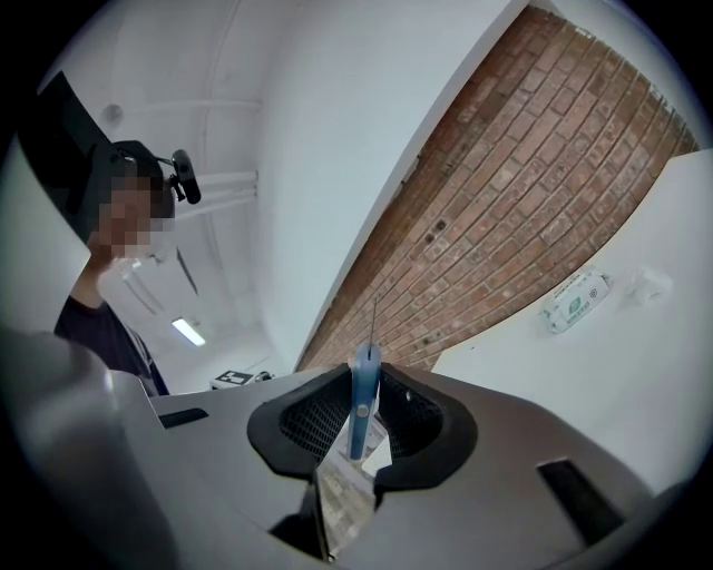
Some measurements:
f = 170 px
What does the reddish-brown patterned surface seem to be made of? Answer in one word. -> Brick
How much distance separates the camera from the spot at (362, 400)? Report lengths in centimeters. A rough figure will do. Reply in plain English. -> Roughly 10 centimeters.
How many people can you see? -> I can see one person.
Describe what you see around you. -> My black-tipped gripper is holding a slim blue object with a thin, pointed end. Beyond it are white surfaces and a reddish-brown patterned area, with a white and green packet on the right. On the left is someone in dark clothing wearing a device on their head, with a lit ceiling light nearby.
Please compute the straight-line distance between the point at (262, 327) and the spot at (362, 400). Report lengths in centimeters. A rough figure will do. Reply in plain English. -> approx 508 centimeters
